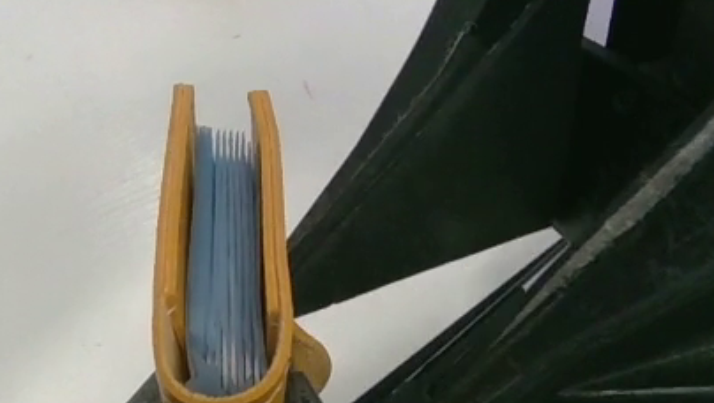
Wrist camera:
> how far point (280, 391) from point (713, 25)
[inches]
The distance is about 4.1in.
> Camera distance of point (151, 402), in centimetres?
10.9cm.
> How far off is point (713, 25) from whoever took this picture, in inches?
5.9in, roughly.
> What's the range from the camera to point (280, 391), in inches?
The camera is 3.9in from point (280, 391).
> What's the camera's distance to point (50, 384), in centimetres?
Around 41.2cm.
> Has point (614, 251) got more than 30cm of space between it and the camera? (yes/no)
No
